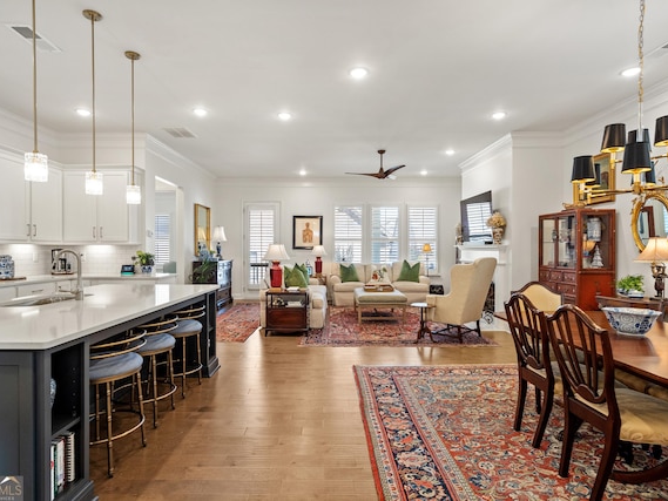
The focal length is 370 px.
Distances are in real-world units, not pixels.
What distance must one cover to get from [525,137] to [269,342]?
189 inches

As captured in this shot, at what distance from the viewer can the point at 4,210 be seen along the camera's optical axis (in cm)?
429

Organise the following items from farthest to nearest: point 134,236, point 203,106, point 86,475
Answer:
point 134,236 > point 203,106 > point 86,475

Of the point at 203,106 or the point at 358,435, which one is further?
the point at 203,106

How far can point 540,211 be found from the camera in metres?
5.75

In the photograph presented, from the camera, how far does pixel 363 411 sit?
9.66 feet

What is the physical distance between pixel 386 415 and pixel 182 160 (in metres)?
5.99

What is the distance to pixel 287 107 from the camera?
4517 millimetres

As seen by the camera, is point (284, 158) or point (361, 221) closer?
point (284, 158)

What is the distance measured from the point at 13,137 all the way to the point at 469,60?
5.48 meters

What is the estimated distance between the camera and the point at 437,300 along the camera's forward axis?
17.3ft

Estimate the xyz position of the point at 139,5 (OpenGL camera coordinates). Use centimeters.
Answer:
(-135, 170, -256)

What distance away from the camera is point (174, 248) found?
962 centimetres

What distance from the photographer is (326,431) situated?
8.62ft

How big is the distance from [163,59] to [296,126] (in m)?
2.17

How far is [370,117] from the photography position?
4937mm

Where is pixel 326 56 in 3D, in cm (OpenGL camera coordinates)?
(-6, 171, -330)

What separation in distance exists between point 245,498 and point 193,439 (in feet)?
2.48

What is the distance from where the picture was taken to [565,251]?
503 cm

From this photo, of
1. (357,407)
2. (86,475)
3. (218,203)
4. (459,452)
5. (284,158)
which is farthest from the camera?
(218,203)

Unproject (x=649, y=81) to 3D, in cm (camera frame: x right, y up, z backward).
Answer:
(325, 174, -394)

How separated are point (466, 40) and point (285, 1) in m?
1.51
